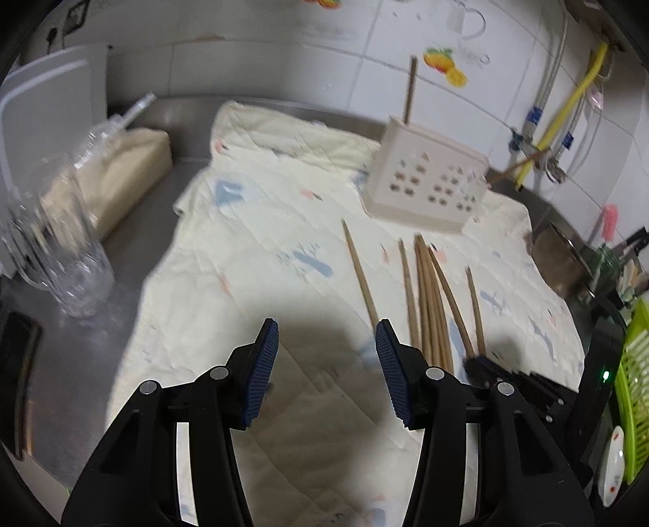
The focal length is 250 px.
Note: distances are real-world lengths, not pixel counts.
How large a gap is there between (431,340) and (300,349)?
0.13 metres

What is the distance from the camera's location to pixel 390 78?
333 mm

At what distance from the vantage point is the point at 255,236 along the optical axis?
27.1 centimetres

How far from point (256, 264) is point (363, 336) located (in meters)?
0.12

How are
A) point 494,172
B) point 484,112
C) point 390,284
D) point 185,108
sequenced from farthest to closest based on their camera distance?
point 494,172 > point 484,112 > point 185,108 > point 390,284

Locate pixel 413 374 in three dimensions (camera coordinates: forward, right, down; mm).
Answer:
(77, 30, 39)

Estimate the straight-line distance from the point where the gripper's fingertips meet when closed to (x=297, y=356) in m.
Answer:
0.07

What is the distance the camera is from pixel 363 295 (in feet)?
0.82

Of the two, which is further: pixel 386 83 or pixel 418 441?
pixel 386 83

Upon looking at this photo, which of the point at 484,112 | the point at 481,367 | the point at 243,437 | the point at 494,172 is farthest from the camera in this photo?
the point at 494,172

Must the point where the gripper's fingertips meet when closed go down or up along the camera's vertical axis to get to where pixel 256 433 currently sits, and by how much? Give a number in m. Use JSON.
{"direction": "down", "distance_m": 0.082}

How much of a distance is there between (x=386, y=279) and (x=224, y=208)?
0.691 feet

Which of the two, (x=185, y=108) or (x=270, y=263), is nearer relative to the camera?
(x=270, y=263)

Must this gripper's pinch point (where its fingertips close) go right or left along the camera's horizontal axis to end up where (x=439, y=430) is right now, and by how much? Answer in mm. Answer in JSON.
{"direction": "right", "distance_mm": 30}

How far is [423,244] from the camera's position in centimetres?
33.6

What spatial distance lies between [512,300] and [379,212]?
0.26 metres

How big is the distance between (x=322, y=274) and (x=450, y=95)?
41.2cm

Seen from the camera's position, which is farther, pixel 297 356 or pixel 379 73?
pixel 379 73

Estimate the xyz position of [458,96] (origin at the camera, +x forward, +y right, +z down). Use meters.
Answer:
(0.349, 0.250, -0.314)

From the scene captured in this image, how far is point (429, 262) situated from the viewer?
309 mm

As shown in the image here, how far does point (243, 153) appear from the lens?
0.36 meters

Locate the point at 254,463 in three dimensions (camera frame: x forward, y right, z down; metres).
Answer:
(0.121, -0.048, 0.134)

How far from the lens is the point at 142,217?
261 mm

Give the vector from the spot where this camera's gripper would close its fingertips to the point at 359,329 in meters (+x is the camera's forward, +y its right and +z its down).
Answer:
(0.091, 0.030, 0.027)

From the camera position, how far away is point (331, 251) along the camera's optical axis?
0.28 m

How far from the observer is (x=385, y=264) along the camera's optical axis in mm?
294

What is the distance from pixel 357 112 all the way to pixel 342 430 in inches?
17.76
